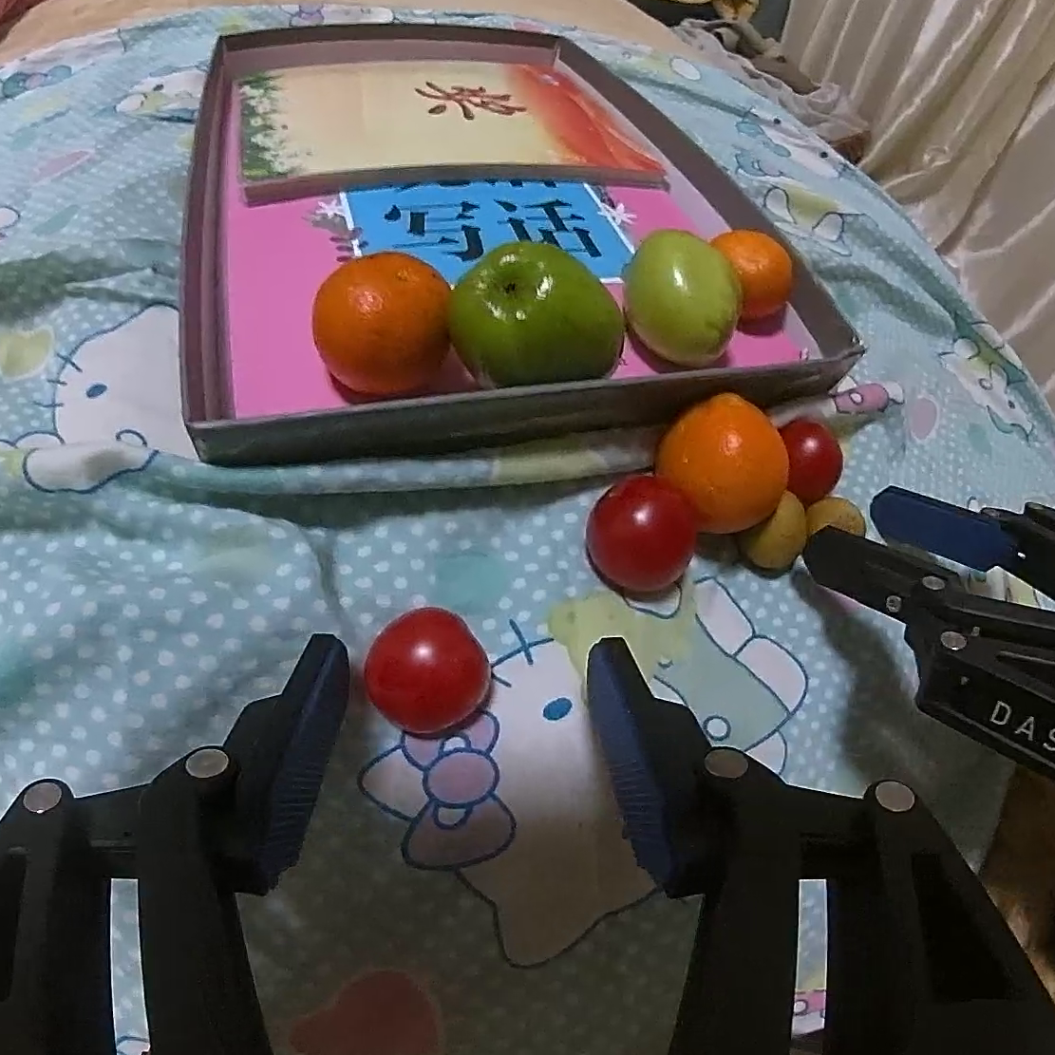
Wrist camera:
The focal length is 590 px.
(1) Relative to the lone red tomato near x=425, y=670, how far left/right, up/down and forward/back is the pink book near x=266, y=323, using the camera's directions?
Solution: Left: 5.6 cm; up: 9.4 cm; forward: 4.8 cm.
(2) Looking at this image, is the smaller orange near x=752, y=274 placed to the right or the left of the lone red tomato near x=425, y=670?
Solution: Right.
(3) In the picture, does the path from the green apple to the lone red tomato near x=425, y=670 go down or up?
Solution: Down.
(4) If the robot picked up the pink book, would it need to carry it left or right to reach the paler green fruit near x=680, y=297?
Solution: Right.
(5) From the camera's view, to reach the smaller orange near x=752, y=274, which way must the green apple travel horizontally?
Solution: Right.
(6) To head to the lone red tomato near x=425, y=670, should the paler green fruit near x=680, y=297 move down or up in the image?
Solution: Down.
